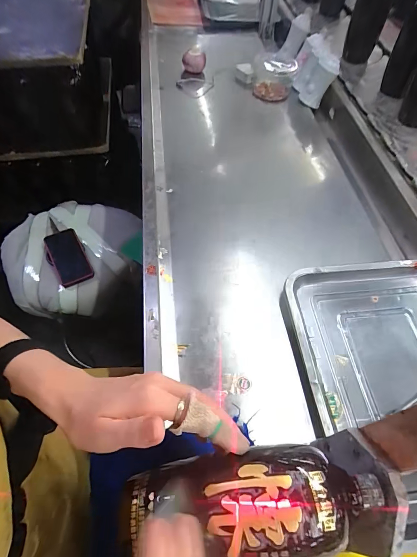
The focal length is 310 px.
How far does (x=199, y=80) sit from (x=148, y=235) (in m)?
0.600

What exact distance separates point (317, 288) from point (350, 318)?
0.211 feet

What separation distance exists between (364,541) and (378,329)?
10.95 inches

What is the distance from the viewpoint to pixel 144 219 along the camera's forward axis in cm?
56.0

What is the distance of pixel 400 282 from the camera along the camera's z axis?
0.494m

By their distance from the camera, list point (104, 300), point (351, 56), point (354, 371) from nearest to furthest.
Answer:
point (354, 371), point (104, 300), point (351, 56)

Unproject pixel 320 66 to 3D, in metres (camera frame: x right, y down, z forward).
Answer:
(0.290, -0.538, 0.876)

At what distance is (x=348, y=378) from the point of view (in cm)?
40.5

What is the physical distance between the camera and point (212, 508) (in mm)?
209

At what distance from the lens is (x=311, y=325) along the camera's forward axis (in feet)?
1.463

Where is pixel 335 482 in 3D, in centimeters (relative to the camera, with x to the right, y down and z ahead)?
(10.3, 16.5, 23.7)

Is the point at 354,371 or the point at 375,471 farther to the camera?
the point at 354,371

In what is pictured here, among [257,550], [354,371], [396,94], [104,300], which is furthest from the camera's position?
[396,94]

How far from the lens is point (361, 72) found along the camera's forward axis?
988mm

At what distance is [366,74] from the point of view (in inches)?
39.14

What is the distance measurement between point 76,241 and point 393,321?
738 mm

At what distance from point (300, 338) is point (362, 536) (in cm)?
22.1

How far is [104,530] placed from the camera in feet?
1.041

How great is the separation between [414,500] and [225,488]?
256 millimetres

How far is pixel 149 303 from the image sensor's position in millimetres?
456

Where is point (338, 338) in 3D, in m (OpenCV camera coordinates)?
(0.184, 0.089, 0.439)

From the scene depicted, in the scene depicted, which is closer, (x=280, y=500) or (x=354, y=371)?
(x=280, y=500)

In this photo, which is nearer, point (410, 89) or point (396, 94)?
point (410, 89)
